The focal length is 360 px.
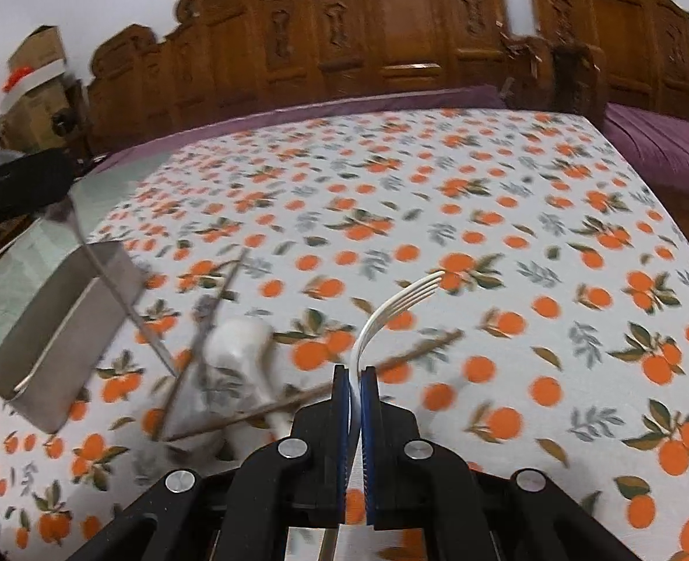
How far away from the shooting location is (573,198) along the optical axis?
0.323 meters

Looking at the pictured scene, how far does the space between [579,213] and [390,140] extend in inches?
11.71

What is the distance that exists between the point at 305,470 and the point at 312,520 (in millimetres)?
13

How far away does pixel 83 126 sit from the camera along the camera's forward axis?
1.525 meters

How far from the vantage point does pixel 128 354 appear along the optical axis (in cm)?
27.9

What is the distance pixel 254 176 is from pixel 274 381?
1.163 feet

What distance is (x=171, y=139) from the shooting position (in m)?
1.373

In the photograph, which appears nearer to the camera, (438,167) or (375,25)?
(438,167)

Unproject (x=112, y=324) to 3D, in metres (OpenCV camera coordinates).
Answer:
(-0.230, 0.042, 0.300)

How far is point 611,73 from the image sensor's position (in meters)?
0.835

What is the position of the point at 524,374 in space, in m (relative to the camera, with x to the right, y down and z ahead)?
(0.112, 0.058, 0.198)

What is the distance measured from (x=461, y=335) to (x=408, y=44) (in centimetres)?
117.9

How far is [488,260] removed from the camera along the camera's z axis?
280mm

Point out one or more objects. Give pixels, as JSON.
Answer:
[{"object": "white fork", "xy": [397, 299]}]

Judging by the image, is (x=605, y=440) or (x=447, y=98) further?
(x=447, y=98)

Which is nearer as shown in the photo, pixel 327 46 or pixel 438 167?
pixel 438 167

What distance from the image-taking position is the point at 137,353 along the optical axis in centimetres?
27.7

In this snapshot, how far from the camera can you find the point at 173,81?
132.9 cm
